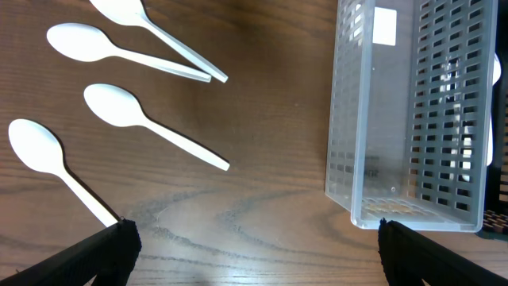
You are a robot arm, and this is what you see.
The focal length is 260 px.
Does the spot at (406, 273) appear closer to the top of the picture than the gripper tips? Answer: no
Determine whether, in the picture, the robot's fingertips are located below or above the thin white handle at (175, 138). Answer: below
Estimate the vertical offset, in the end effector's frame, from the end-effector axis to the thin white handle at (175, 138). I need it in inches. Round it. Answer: down by 2 in
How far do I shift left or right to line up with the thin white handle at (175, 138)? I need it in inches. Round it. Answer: left by 3 in
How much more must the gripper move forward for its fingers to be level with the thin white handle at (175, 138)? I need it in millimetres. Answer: about 180 mm
